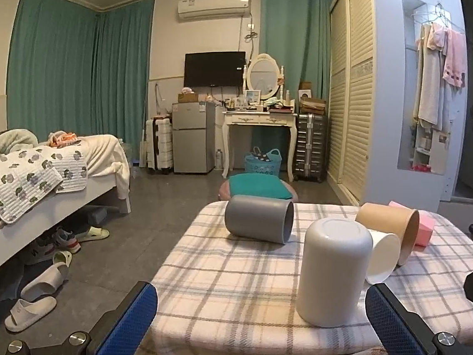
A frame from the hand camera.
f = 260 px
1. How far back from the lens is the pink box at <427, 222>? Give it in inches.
Estimated at 15.1 inches.
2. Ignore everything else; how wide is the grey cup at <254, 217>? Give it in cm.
Looks like 6.6 centimeters.
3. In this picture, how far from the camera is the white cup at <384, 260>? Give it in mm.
Close to 312 millimeters.
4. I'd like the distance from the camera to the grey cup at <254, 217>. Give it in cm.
It's roughly 39.5 centimeters from the lens.
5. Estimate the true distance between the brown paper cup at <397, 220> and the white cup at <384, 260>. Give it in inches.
The distance is about 2.4 inches.
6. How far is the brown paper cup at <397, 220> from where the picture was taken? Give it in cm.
32.5 centimeters or so.
